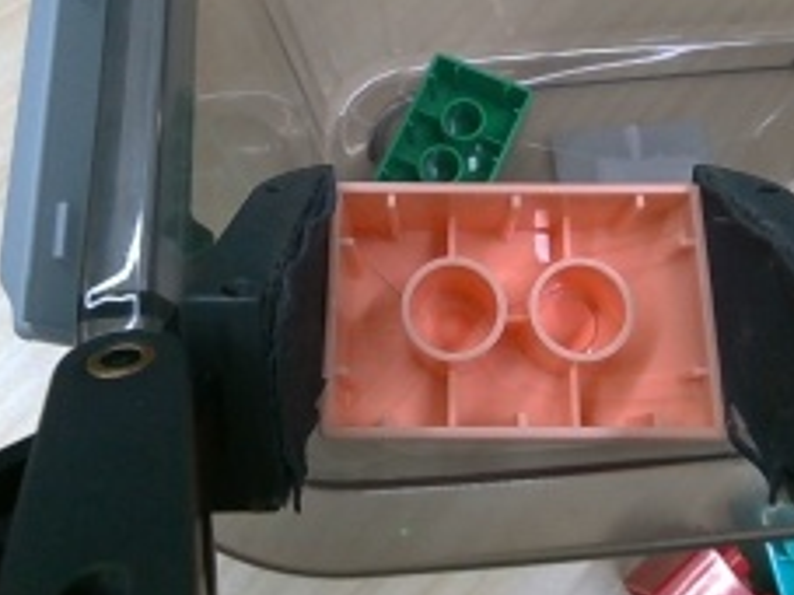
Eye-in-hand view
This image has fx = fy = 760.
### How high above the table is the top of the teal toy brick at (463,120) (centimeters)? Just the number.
3.2

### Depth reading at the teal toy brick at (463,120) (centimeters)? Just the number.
22.8

